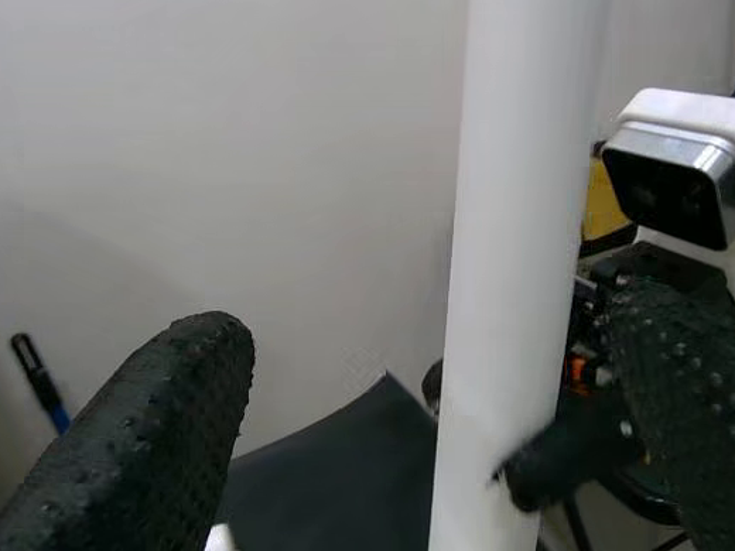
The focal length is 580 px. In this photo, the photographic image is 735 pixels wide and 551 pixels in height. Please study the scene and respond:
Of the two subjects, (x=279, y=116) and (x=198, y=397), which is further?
(x=279, y=116)

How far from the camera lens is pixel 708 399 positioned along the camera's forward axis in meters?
0.069

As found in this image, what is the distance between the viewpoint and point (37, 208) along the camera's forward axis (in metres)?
0.772

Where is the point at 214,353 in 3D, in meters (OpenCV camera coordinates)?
(-0.022, 0.011, 0.084)

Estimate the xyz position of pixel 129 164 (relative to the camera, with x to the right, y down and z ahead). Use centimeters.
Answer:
(-31.9, -14.9, 77.9)

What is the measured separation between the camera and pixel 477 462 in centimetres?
17.7

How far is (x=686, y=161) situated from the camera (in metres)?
0.161

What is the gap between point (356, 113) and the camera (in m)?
0.819

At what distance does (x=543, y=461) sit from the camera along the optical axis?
16.8 centimetres

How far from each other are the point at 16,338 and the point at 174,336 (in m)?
0.754

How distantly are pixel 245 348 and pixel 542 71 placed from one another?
0.083m

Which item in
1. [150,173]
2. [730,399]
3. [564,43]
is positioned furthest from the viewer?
[150,173]

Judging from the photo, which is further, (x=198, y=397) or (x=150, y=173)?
(x=150, y=173)

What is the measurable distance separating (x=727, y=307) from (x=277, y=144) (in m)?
0.690

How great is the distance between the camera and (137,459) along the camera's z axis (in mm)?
63

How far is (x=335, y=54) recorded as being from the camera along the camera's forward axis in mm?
789
